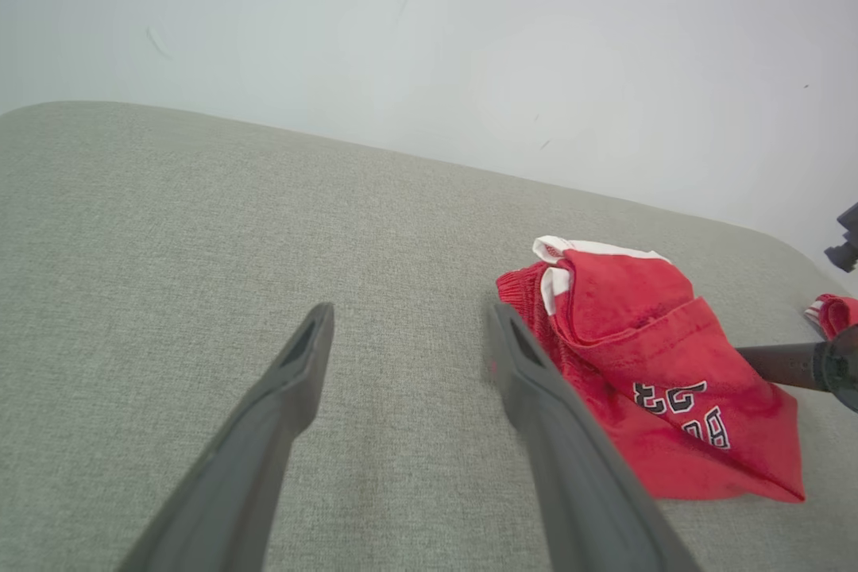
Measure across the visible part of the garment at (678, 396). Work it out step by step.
Real span ≈ 18.8 cm
Endpoints: (537, 239), (767, 496)
Span in the image = sqrt((767 - 537)^2 + (496 - 239)^2) = 345 px
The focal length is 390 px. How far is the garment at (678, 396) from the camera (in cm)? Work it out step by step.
Distance from the camera = focal length * real span / span in the image = 390 * 18.8 / 345 = 21.3 cm
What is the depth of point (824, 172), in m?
0.66
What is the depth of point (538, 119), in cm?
57.9
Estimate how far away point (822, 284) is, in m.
0.47
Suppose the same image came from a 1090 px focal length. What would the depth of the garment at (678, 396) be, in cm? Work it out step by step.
Distance from the camera = focal length * real span / span in the image = 1090 * 18.8 / 345 = 59.4 cm
